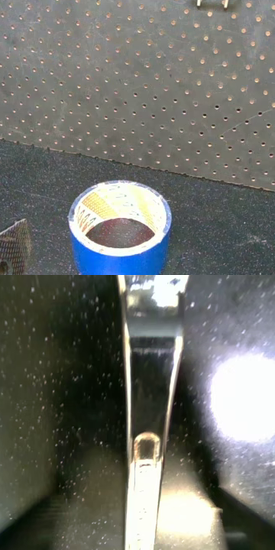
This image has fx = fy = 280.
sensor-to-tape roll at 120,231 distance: 29.1 cm
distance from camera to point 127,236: 28.5 cm
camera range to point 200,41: 30.2 cm
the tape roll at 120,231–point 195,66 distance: 20.1 cm
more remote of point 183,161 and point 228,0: point 183,161
